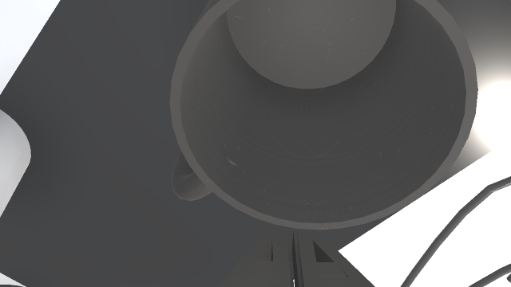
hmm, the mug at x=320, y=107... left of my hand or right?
Right
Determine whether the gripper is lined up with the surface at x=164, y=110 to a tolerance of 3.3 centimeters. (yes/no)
No
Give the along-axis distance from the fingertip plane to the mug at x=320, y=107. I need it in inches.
4.4 inches
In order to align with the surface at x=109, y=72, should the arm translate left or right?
Left
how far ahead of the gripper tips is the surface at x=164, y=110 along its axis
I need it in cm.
14.4 centimeters
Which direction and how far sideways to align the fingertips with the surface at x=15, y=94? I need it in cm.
14.7 centimeters to the left
